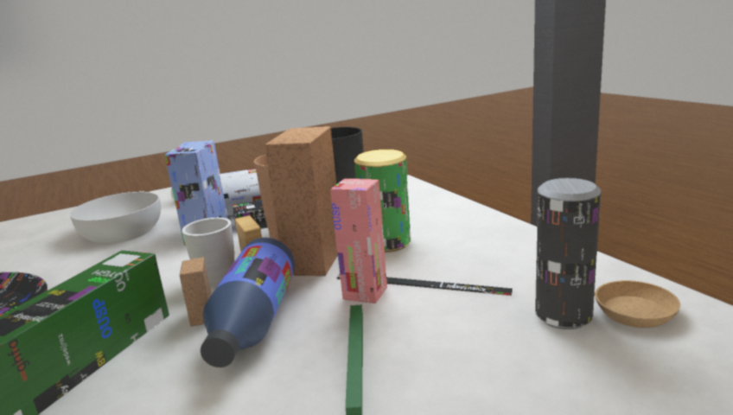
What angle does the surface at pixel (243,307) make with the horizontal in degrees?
Approx. 44 deg
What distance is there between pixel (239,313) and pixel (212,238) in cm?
Approx. 16cm
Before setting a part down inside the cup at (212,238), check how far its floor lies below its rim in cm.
Approx. 7cm
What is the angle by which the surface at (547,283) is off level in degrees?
Approx. 90 deg
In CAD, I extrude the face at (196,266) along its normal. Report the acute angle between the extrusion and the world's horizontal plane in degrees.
Approx. 89 deg
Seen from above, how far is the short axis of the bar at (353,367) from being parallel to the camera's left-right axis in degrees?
Approx. 1 deg
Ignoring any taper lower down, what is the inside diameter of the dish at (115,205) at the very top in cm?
Approx. 13cm
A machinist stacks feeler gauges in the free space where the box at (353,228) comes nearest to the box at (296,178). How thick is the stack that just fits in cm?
Approx. 4cm
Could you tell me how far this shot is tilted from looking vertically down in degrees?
Approx. 70 deg
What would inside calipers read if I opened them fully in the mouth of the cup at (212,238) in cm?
Approx. 5cm
